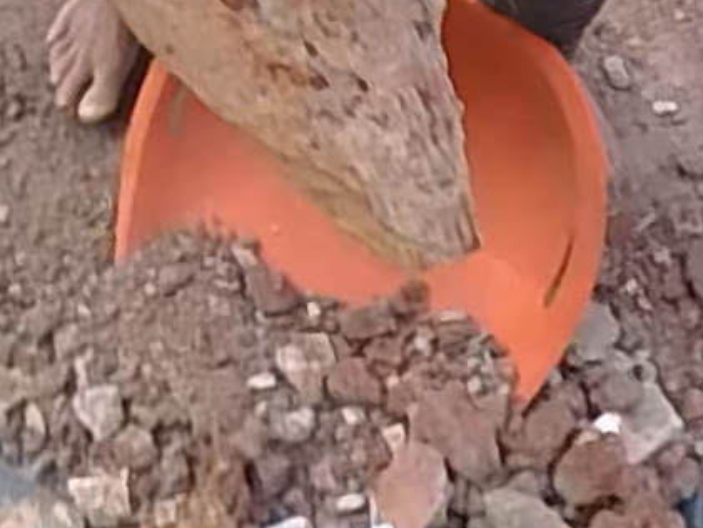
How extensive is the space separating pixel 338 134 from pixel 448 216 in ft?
0.227

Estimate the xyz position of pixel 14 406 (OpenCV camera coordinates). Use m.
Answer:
(-0.301, 0.126, 1.116)

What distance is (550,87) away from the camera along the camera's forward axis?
1.028 meters

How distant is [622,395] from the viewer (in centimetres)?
112.1

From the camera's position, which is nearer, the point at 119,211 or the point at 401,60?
the point at 401,60

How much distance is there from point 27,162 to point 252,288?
0.263 metres

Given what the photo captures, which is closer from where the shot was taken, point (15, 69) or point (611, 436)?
point (611, 436)

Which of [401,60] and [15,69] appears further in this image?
[15,69]

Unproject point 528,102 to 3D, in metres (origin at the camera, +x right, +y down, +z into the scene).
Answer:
(0.154, -0.140, 1.044)

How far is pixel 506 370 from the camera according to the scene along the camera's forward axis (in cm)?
112.0

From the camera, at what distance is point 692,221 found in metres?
1.166

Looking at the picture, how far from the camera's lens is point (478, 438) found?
3.533 feet

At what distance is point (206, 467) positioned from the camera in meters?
1.057

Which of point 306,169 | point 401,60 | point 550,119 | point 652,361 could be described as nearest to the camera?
point 401,60

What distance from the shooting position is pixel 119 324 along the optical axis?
114.9 centimetres

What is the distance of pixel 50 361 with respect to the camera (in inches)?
44.75

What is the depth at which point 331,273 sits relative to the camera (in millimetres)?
1175

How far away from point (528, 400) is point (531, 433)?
0.029 meters

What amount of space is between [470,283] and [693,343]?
0.723 feet

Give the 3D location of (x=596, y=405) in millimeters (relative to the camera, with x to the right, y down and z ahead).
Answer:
(223, 126, 1120)

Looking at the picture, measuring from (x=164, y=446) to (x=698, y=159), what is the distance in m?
0.584

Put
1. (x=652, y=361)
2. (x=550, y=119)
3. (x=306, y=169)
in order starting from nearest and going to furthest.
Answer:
(x=306, y=169) < (x=550, y=119) < (x=652, y=361)

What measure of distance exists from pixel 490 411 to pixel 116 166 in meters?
0.435
